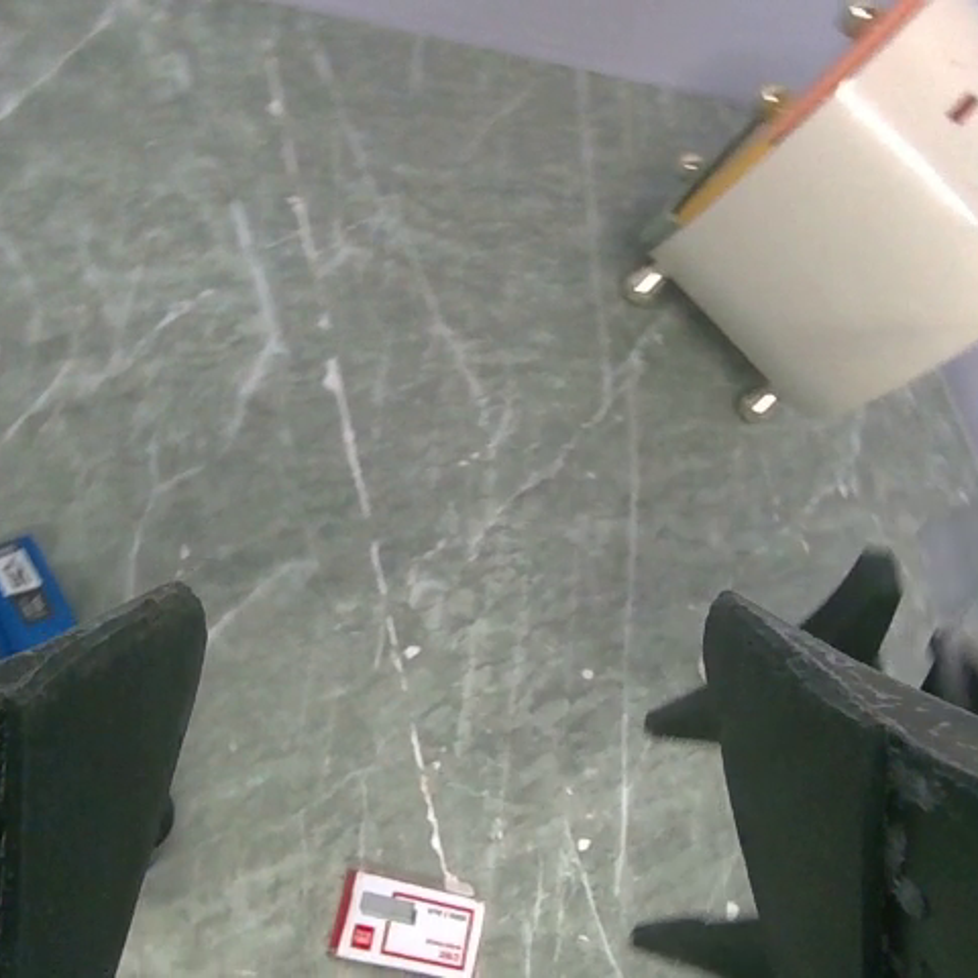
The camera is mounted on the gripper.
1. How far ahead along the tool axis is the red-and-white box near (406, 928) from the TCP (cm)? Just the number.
2.3
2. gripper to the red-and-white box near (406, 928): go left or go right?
left
